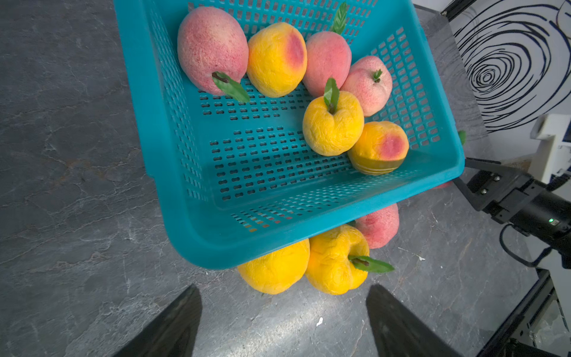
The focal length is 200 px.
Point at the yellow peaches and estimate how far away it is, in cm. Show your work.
Pixel: (275, 271)
Edges: (248, 284), (309, 259)
Span in the image = sqrt((309 - 248)**2 + (284 - 259)**2) = 66 px
Actual span ~ 6.2 cm
Depth = focal length * actual span / span in the image = 200 * 6.2 / 66 = 18.8 cm
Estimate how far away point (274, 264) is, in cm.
17.5
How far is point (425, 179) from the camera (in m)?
0.219
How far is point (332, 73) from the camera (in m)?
0.257
